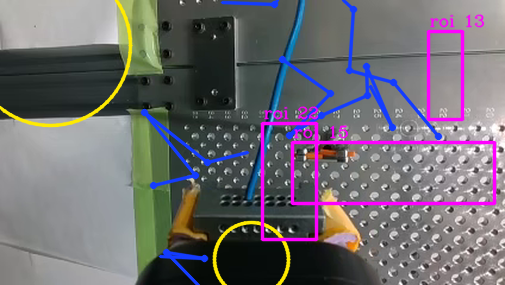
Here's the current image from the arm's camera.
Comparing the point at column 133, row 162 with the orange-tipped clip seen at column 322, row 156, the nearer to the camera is the orange-tipped clip seen at column 322, row 156.
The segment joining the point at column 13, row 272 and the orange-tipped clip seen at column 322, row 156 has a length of twenty-one inches.
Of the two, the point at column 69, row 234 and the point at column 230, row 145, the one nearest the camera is the point at column 230, row 145.
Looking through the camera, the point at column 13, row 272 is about twenty-one inches away.
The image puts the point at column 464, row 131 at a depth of fourteen inches.
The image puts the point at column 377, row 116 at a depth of fourteen inches.
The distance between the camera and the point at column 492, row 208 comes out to fourteen inches.
